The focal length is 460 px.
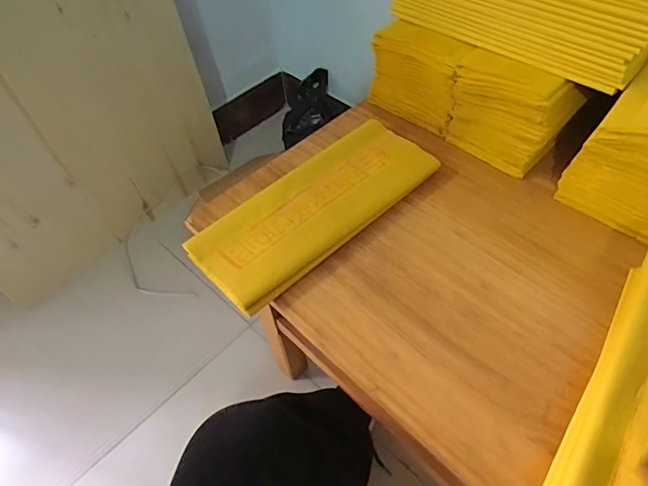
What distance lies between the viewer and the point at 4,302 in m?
1.002

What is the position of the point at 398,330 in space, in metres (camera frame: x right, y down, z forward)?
(0.078, 0.091, 0.468)

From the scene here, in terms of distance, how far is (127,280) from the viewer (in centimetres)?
107.5

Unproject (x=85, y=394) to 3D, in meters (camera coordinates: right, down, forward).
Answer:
(-0.577, 0.368, 1.116)

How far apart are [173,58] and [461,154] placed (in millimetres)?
770

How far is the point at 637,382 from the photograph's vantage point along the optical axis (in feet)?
1.184

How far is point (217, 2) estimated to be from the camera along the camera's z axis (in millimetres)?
1125

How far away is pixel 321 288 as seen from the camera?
50.8cm

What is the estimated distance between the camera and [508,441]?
396 millimetres

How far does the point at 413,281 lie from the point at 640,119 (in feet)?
0.916

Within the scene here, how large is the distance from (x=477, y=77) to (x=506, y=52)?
0.141 ft

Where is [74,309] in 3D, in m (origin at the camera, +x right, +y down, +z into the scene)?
(-0.574, 0.154, 1.069)

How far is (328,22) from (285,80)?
8.48 inches

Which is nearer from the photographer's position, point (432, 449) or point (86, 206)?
point (432, 449)

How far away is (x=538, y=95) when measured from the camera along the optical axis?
0.510 m

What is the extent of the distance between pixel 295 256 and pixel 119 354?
79.6 cm

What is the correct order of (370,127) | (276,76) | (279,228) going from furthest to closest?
(276,76) > (370,127) > (279,228)

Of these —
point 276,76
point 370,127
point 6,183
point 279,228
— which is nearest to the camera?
point 279,228

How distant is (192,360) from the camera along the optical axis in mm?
1134

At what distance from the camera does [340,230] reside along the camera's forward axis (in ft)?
1.783

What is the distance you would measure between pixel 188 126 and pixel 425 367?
966mm

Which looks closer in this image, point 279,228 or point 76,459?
point 279,228

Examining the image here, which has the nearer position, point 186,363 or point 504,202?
point 504,202
